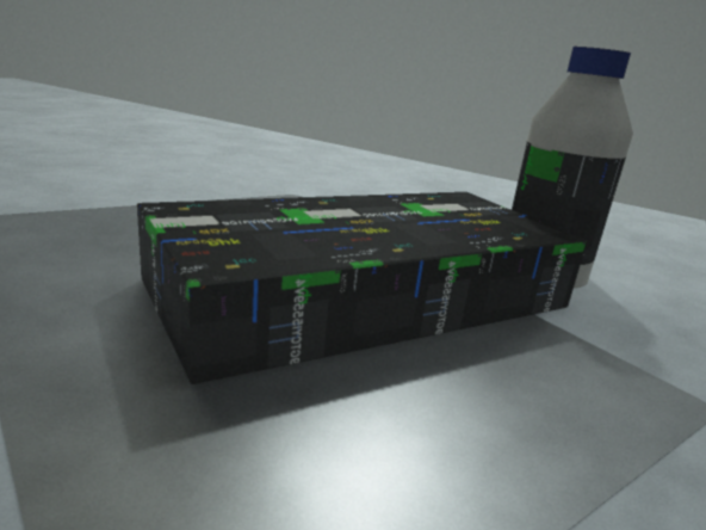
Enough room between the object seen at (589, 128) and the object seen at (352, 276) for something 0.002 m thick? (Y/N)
Y.
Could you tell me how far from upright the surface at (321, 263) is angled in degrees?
89
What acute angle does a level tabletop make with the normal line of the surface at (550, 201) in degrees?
0
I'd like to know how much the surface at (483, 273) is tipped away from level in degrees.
90
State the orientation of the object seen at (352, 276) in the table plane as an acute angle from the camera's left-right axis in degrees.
29
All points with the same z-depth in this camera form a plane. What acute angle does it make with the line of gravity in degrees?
21
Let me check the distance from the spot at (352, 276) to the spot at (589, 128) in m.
0.164
